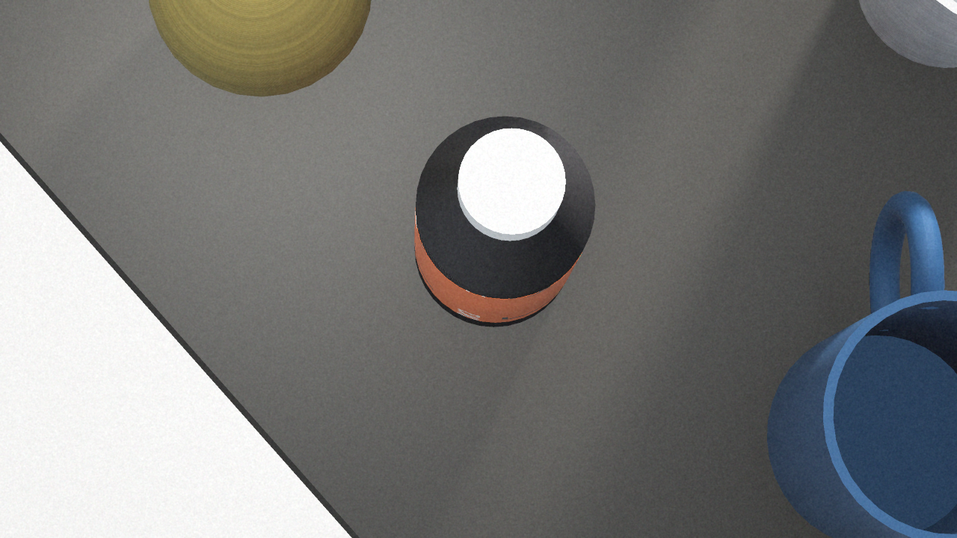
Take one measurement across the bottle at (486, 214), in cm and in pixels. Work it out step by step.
Actual span ≈ 5.2 cm
Opposite edges: (419, 183), (578, 258)
Apparent span = sqrt((578 - 419)^2 + (258 - 183)^2) = 176 px
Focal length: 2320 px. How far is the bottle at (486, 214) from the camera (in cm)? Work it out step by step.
Distance from the camera = focal length * actual span / apparent span = 2320 * 5.2 / 176 = 68.5 cm
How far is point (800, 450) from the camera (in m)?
0.72
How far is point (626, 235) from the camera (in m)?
0.79
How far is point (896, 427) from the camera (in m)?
0.78
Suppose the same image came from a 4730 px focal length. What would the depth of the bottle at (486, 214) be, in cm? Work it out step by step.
Distance from the camera = focal length * actual span / apparent span = 4730 * 5.2 / 176 = 139.8 cm
